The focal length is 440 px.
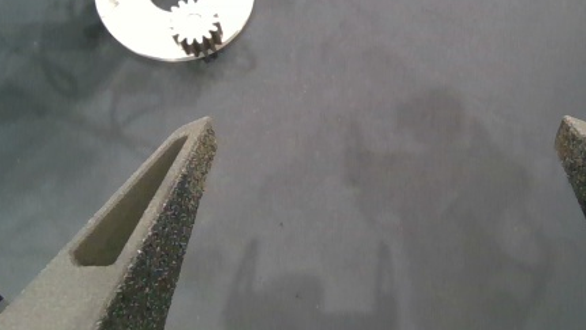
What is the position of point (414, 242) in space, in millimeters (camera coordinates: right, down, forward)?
(101, 64, 360)

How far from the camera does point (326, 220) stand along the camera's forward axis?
36.6cm

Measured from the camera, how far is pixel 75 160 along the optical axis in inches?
15.05

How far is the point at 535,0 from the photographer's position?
0.404 m

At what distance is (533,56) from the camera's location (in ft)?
1.283

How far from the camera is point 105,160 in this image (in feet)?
1.251

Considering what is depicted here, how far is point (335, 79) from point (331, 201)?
0.110 meters

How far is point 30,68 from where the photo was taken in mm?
401

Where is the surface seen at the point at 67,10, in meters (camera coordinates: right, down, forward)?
(-0.198, -0.138, 0.412)

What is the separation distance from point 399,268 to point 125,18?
0.318 m

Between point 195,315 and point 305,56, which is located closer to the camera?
point 195,315

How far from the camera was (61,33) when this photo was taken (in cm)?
40.7

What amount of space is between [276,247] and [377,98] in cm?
15.5

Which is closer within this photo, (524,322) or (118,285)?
(118,285)

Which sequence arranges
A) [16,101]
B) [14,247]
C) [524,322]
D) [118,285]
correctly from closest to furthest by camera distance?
[118,285] < [524,322] < [14,247] < [16,101]

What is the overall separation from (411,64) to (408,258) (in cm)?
17.4

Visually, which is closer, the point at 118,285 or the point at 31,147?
the point at 118,285

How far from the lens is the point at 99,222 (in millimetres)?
91

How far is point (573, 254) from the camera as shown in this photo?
1.157 ft

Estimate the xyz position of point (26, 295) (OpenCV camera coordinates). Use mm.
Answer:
(-43, 21, 78)

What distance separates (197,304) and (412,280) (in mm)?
171

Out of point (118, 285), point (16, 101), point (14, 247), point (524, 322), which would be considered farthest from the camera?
point (16, 101)

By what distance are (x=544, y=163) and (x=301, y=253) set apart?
228 mm
